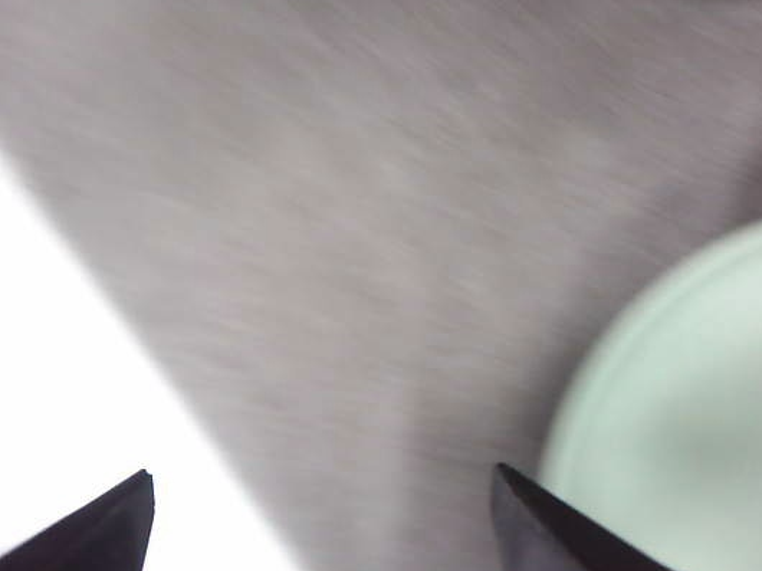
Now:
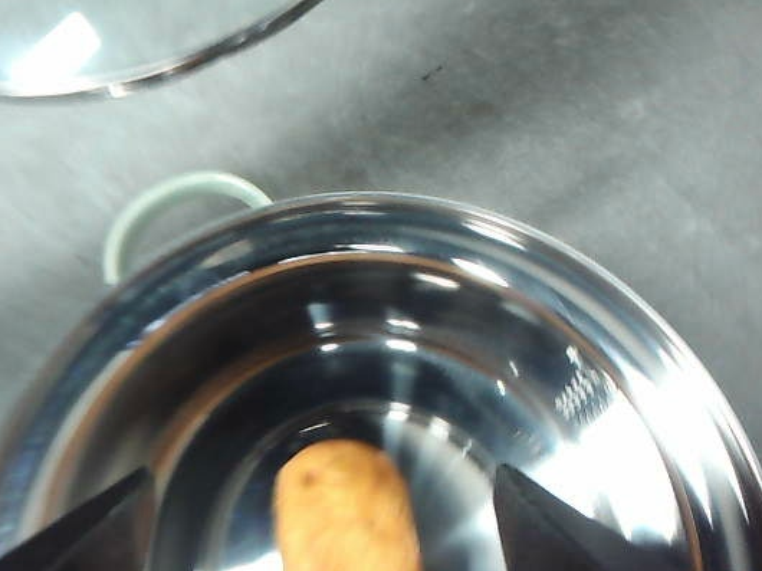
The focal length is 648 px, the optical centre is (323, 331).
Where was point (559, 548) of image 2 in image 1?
on the gripper
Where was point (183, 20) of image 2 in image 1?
out of view
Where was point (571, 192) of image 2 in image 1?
out of view
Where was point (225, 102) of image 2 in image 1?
out of view
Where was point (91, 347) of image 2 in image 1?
out of view
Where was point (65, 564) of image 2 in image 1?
on the gripper
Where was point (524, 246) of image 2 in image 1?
out of view
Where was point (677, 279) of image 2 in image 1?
out of view
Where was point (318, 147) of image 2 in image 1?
out of view
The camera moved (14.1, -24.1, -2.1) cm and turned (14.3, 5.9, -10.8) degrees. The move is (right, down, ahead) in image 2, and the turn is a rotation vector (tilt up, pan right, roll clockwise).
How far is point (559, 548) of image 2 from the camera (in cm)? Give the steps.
Match in image 1: it moves with the camera, so can't triangulate
Depth by eye ≈ 9.6 cm
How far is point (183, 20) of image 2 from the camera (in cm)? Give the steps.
Match in image 1: out of view, so can't triangulate
Depth by eye ≈ 43.7 cm
